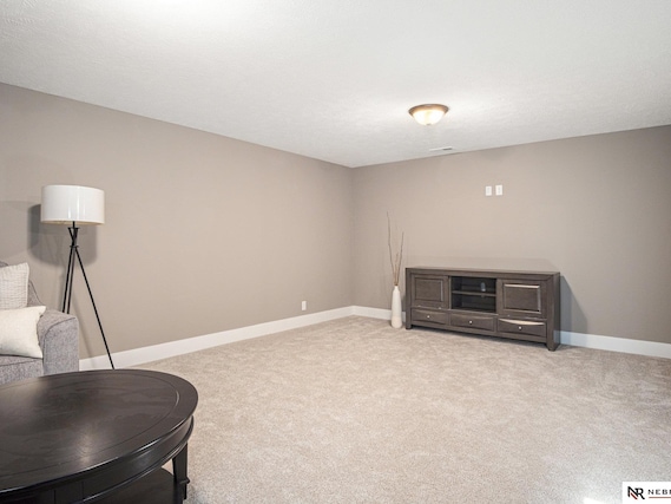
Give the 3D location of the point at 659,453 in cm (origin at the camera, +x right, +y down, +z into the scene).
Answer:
(165, 103, 222)

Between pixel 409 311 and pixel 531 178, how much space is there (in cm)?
208

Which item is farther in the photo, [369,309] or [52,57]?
[369,309]

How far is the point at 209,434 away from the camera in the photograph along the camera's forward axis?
7.97 feet

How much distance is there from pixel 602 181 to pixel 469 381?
268cm

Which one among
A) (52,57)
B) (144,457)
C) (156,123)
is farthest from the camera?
(156,123)

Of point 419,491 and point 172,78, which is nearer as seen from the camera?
point 419,491

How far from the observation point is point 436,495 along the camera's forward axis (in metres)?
1.87

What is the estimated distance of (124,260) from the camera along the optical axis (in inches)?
151

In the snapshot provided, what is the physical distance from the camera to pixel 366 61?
2757 mm

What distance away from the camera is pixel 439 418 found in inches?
106

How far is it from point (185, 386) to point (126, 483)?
57 cm

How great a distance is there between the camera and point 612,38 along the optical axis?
2436 mm

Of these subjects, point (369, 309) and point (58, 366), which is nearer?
point (58, 366)

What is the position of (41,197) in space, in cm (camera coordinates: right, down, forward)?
(-209, -39, 304)

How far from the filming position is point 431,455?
2.22 metres

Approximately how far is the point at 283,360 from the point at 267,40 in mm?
2680

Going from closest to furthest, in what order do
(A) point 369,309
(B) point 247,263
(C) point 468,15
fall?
(C) point 468,15 → (B) point 247,263 → (A) point 369,309

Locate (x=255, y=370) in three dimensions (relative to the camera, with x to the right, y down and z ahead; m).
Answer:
(-0.69, 1.01, 3.67)

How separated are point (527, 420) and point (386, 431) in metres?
0.89

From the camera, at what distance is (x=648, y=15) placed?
86.6 inches

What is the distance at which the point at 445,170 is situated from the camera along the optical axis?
5569 millimetres

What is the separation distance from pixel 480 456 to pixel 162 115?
3.66 metres
